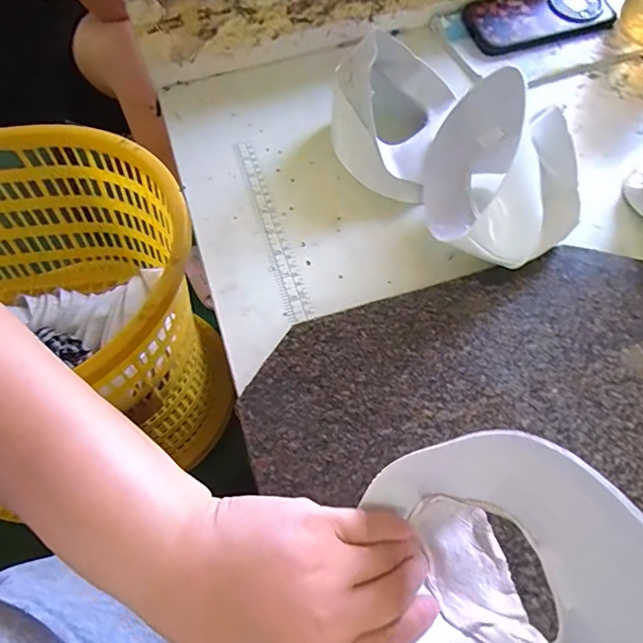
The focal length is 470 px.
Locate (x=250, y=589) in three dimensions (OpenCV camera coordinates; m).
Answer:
(-0.029, 0.111, 0.195)

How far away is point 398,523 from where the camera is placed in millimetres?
250

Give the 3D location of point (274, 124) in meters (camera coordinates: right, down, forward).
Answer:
(-0.051, -0.213, 0.510)

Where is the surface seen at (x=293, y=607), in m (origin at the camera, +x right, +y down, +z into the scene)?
(-0.011, 0.118, 0.195)

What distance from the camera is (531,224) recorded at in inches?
13.70

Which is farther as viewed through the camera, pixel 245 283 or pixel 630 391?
pixel 245 283

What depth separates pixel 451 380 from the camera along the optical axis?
33.6 centimetres

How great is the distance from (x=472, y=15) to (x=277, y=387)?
20.11 inches

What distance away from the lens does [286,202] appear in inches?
17.74

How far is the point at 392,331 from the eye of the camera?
1.170 feet

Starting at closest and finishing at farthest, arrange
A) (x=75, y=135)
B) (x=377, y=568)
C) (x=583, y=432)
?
(x=377, y=568) → (x=583, y=432) → (x=75, y=135)

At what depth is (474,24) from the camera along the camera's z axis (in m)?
0.555

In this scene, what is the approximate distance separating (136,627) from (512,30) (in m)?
0.683

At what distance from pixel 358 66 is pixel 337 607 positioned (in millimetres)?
418

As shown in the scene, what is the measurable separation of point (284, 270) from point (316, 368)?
10.7 centimetres

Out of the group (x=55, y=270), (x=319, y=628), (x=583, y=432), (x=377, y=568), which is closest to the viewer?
(x=319, y=628)

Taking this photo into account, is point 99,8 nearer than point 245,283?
No

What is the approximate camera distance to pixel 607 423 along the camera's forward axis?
1.041 feet

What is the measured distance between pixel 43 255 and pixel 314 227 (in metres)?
0.718

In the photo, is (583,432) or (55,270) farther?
(55,270)

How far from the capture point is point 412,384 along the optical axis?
1.099ft

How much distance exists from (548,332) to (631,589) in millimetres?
215

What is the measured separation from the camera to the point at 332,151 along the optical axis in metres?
0.484
